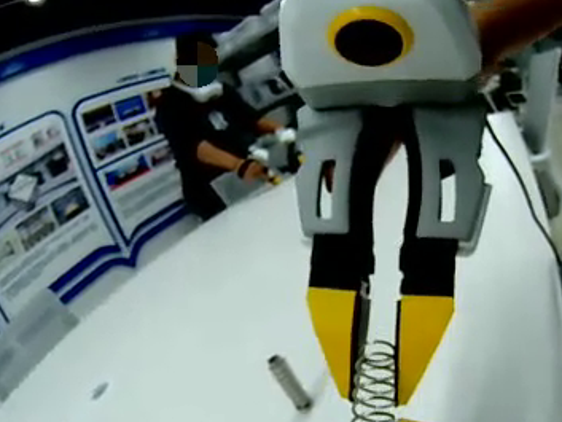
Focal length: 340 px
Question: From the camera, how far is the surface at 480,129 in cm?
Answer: 11.8cm

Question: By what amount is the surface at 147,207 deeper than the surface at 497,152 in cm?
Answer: 171.6cm

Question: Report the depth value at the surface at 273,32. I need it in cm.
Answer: 249.4cm

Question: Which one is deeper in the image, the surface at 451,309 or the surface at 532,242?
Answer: the surface at 532,242

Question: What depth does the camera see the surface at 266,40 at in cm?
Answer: 266.0cm

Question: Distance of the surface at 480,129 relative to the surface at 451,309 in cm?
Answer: 7.4cm

